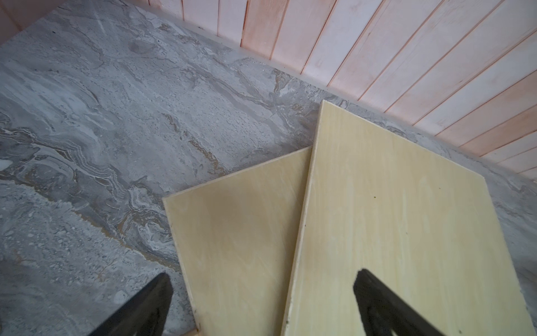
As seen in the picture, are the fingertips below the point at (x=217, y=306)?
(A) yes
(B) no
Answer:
B
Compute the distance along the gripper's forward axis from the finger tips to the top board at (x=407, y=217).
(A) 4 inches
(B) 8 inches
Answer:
A
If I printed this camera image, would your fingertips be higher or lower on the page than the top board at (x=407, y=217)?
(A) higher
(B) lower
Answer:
B
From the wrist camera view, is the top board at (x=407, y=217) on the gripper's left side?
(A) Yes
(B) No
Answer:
B
